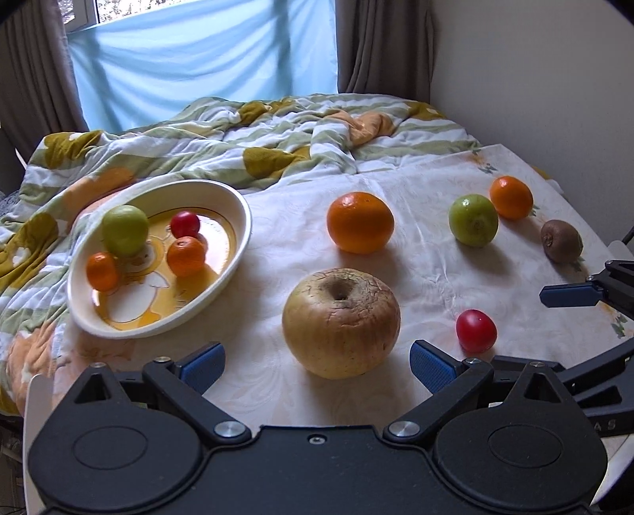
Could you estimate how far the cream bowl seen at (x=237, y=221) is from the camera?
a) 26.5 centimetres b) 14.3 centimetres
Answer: a
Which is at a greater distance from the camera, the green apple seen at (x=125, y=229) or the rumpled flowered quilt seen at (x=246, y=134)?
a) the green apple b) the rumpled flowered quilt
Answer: b
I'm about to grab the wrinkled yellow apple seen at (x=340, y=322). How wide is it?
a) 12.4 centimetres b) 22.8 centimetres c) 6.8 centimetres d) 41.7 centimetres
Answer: c
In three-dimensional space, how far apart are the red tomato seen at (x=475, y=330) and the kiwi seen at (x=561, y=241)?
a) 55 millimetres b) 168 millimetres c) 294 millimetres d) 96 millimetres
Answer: b
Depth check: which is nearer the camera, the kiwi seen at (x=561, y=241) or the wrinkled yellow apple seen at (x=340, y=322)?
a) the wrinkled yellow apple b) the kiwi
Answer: a
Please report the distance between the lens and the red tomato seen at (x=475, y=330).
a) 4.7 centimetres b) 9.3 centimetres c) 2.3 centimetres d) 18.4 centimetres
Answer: d
